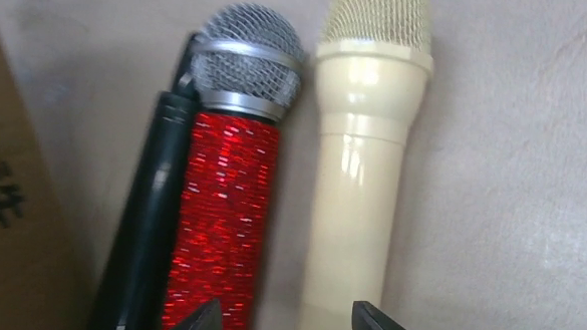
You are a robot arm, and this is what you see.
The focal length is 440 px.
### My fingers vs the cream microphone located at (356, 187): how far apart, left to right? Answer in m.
right by 0.027 meters

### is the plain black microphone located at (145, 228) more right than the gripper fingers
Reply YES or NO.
NO

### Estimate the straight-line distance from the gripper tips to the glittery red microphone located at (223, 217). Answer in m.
0.056 meters

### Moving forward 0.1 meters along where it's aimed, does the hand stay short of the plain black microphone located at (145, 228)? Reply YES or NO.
NO

